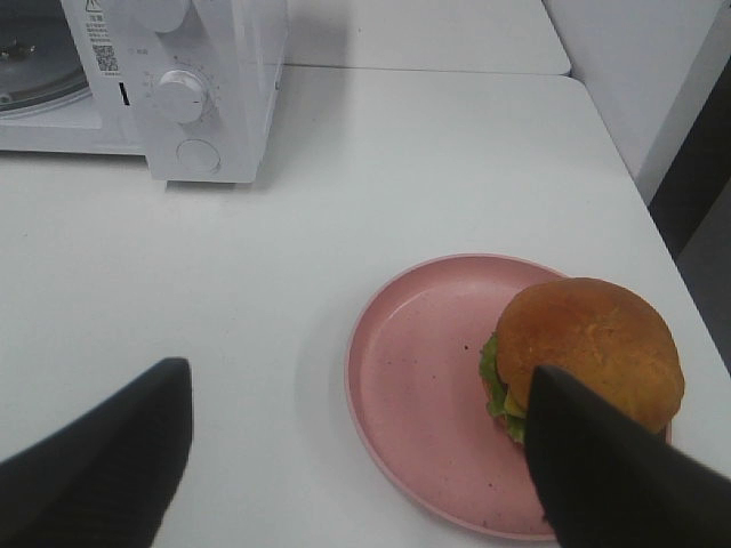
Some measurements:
Suppose the picture is reflected across a vertical line. Would the round button located at (199, 156) then sit to the left or right of the burger?
Options: left | right
Answer: right
Relative to the burger, is the camera's pointing error a rightward one?
Options: no | yes
Answer: no
Which direction should the burger be pushed, away from the camera or toward the camera, so it ends up the same distance from the lens as the round button located at (199, 156)?
Options: away from the camera | toward the camera
Answer: away from the camera
Reading the picture as a north-up map, is the burger further north than the round button located at (199, 156)?
Options: yes | no
Answer: no
If a fog effect that thickens with distance were added to this image, which of the round button located at (199, 156) or the burger would look more washed out?
Options: the burger | the round button
Answer: the round button
